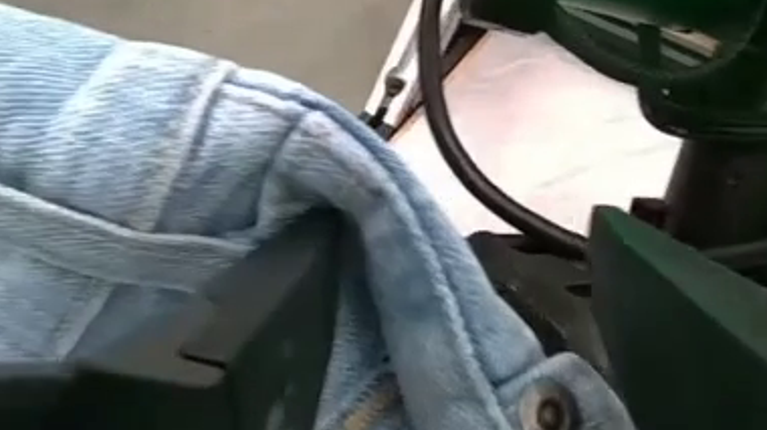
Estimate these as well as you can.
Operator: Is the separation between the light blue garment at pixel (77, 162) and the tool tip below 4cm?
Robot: No
